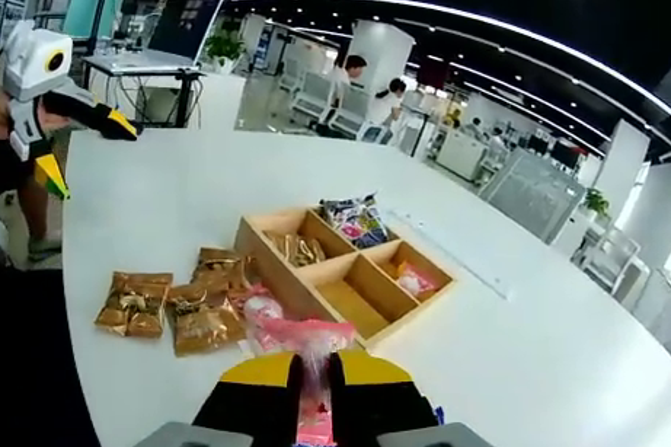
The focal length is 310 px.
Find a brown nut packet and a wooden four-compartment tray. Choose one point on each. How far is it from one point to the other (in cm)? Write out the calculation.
Brown nut packet: pixel (133, 312), depth: about 22.1 cm
Wooden four-compartment tray: pixel (352, 287), depth: about 35.7 cm
Offset across the image: about 20.2 cm
Depth offset = 35.7 - 22.1 = 13.6 cm
Distance = sqrt(offset across the image^2 + depth offset^2) = sqrt(20.2^2 + 13.6^2) = 24.4 cm
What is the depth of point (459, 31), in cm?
436.8
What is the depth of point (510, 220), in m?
0.917
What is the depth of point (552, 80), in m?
4.078
